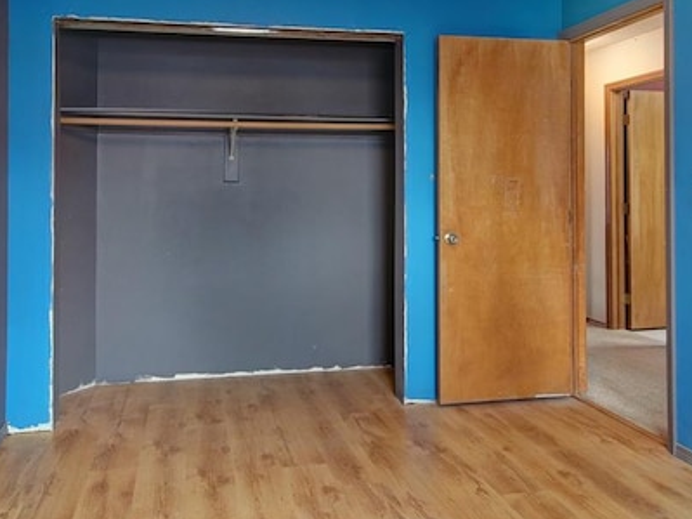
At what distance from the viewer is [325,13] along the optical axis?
3.12 m

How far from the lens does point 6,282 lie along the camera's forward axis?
280 cm

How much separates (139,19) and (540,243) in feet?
8.12

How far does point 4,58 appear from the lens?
8.85 ft

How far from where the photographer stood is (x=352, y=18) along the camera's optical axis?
316 centimetres

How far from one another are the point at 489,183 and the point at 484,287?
577mm

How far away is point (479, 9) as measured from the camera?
334 centimetres

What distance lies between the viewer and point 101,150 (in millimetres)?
3553

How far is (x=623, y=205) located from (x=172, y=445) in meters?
4.48

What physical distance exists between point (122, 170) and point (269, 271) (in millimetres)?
1128

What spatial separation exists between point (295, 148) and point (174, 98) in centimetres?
84

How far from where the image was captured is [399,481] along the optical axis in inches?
95.8

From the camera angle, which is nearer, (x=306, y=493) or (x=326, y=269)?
(x=306, y=493)

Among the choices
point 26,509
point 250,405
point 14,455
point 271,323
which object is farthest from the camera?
point 271,323

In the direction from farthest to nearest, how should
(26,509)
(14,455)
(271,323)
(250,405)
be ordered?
(271,323) → (250,405) → (14,455) → (26,509)

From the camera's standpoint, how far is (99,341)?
3620mm

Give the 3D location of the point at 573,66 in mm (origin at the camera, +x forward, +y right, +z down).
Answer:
(3369, 1287, -1098)

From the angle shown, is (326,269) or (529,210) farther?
(326,269)

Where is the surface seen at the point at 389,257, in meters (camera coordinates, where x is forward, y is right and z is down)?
(4.08, 0.29, -0.02)

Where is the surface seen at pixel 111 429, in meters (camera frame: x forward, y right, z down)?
(2.92, -1.17, 0.84)

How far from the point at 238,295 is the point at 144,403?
88 centimetres

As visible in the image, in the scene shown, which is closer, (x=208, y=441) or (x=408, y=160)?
(x=208, y=441)

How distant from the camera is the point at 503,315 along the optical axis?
11.1 ft
